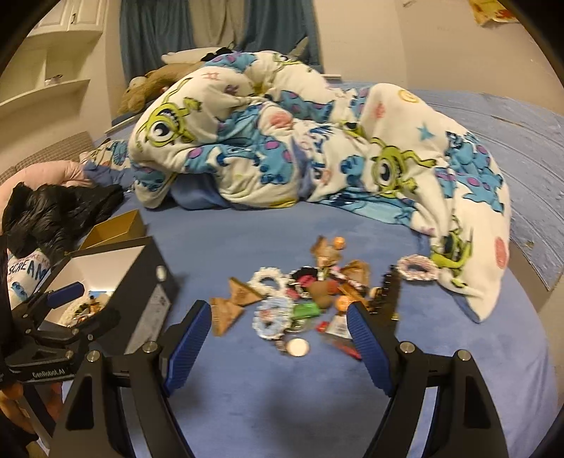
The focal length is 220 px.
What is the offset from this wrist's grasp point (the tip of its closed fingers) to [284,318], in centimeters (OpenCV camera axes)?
(0.7, 5.9, 13.3)

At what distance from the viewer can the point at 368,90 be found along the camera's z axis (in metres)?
0.495

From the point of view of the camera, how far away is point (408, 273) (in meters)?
0.303

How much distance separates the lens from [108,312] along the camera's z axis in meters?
0.127

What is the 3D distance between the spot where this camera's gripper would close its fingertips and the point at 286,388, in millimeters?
161

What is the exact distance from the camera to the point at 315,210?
0.566 m

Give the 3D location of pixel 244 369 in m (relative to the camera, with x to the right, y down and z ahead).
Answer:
(-0.043, 0.162, 0.242)

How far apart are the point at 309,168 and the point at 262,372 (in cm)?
49.6

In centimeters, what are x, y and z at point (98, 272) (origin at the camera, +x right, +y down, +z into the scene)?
(-41.4, 6.7, 36.7)

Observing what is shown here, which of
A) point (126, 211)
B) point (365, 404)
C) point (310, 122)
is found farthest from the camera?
point (126, 211)

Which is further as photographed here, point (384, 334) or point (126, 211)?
point (126, 211)

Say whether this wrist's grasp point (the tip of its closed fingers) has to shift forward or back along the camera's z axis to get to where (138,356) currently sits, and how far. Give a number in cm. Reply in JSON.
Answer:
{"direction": "back", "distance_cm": 6.5}

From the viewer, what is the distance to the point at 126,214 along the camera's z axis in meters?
0.589

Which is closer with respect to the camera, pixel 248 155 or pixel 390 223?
pixel 390 223

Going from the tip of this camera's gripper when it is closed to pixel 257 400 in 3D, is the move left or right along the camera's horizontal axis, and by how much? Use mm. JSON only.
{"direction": "left", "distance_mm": 25}

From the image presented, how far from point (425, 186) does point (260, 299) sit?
43.0 centimetres

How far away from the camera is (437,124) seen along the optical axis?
0.399 m

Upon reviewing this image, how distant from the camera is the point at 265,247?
0.457 m

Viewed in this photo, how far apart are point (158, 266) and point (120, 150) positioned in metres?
1.298

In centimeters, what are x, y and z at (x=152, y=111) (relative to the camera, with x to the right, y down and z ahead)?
(-37.0, -39.0, 47.1)

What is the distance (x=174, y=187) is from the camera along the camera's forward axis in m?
0.666

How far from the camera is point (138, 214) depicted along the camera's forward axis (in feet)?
1.949

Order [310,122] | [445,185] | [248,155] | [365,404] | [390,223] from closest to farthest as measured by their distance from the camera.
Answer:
[365,404] < [445,185] < [390,223] < [248,155] < [310,122]

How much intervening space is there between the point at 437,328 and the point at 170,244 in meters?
0.608

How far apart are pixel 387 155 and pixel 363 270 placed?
0.367m

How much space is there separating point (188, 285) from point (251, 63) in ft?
2.442
